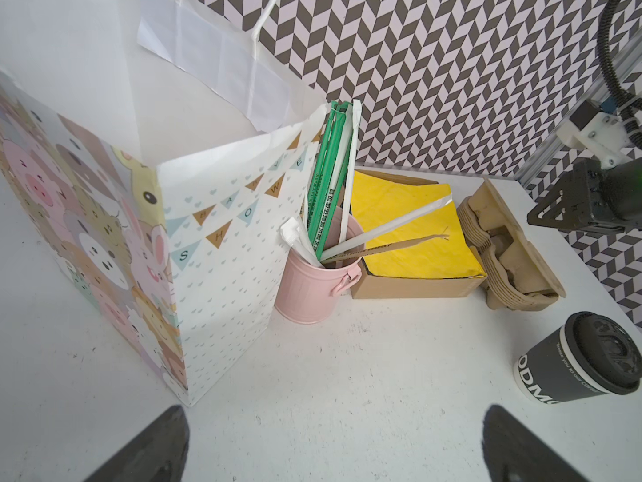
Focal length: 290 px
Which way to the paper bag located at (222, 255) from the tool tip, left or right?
Left
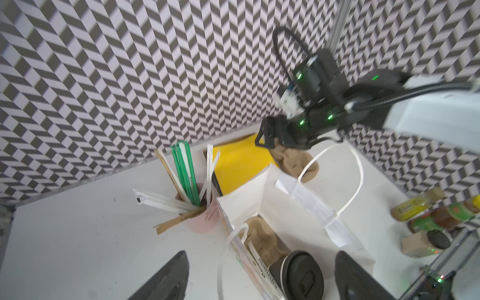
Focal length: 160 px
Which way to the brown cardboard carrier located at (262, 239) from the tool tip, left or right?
Right
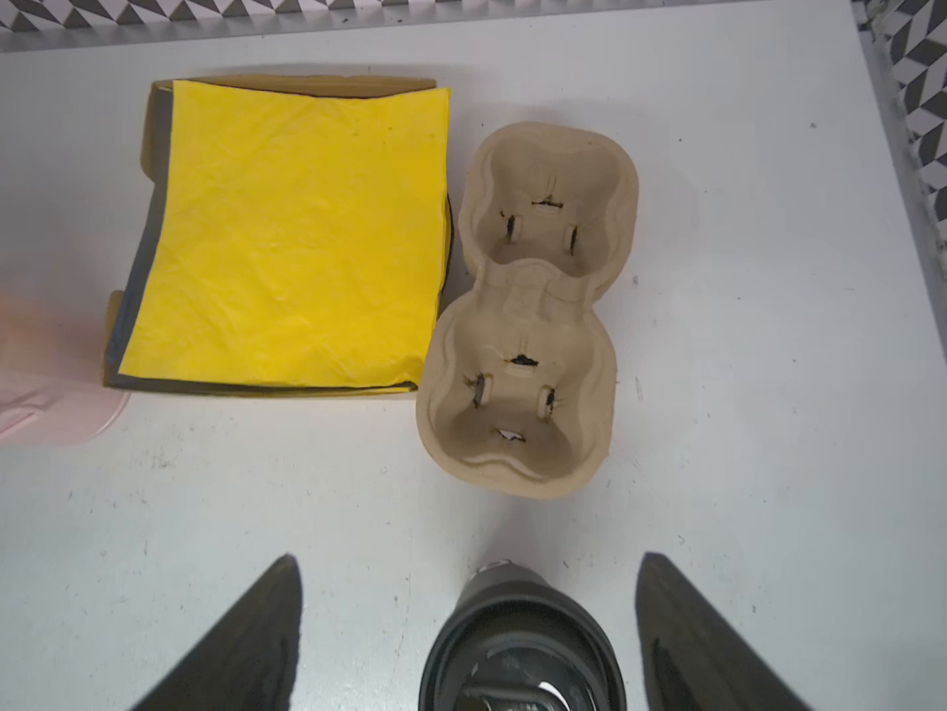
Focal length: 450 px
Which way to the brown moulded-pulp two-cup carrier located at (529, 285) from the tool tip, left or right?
Right
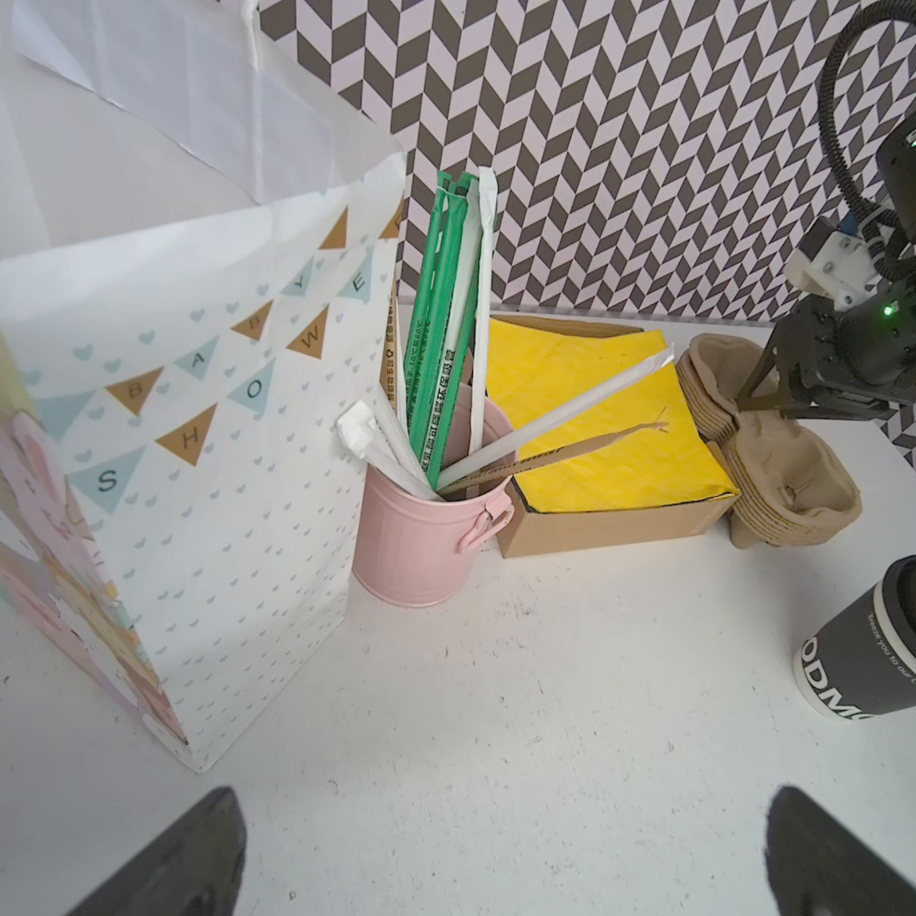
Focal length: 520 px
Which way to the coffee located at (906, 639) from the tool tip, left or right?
Right
